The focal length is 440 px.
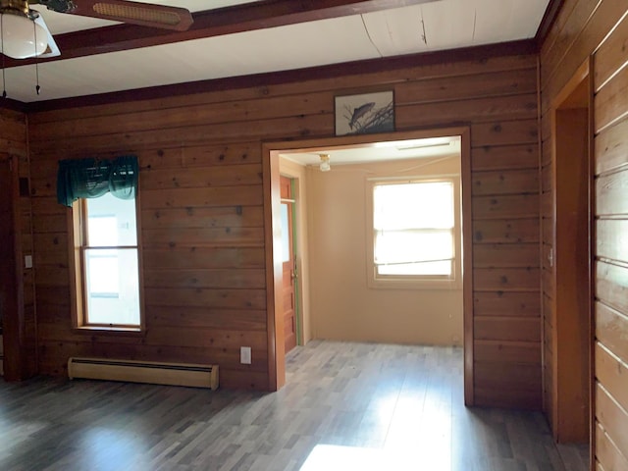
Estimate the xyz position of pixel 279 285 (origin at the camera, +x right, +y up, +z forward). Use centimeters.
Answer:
(-30, -42, 375)

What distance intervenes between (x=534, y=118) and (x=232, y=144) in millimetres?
2303

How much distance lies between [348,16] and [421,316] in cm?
374

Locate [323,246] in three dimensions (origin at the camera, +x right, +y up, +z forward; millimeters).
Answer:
(121, -146, 5727)

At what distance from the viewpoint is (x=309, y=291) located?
5738 millimetres

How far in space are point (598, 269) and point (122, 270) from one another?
3749 millimetres

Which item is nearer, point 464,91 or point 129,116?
point 464,91

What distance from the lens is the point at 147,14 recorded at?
1715 mm

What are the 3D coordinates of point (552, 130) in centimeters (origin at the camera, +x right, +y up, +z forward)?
(143, 63, 264)

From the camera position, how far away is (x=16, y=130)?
4113mm

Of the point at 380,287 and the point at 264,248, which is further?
the point at 380,287

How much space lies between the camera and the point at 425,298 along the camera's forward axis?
5340 mm

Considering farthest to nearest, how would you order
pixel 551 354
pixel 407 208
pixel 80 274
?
pixel 407 208
pixel 80 274
pixel 551 354

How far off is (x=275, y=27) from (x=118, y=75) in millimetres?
1554

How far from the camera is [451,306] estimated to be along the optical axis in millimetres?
5254

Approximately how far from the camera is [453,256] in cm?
527

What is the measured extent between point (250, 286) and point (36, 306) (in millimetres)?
2231

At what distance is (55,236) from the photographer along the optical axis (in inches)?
164

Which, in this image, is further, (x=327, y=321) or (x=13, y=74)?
(x=327, y=321)

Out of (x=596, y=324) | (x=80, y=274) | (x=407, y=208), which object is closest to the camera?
(x=596, y=324)

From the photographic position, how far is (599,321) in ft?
5.87

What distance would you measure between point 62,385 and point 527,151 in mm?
4309

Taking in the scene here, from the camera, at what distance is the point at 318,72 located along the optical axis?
11.3 feet
